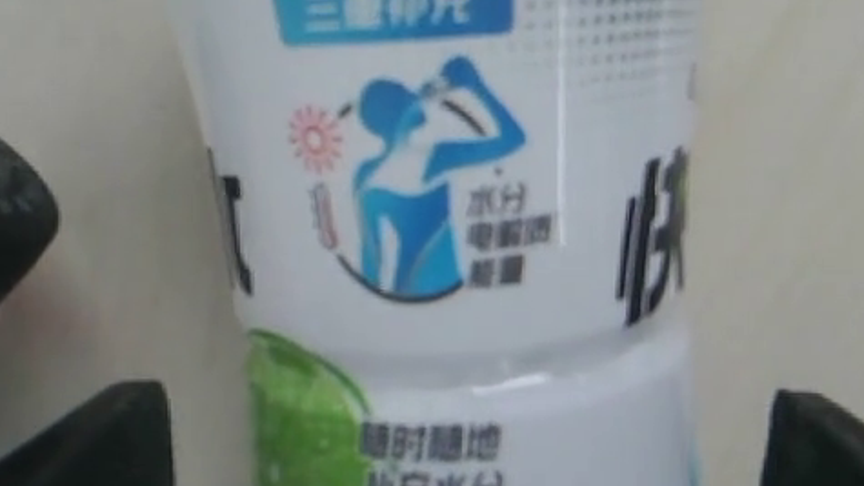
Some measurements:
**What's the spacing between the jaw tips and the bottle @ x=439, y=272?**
4.0 centimetres

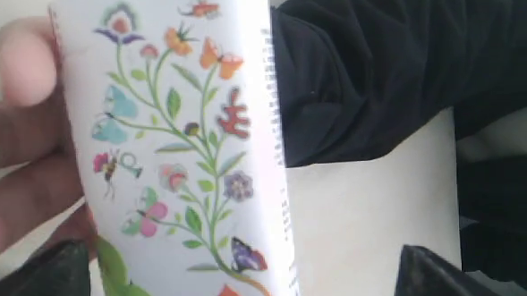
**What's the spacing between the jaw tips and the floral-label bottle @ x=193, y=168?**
3.4 centimetres

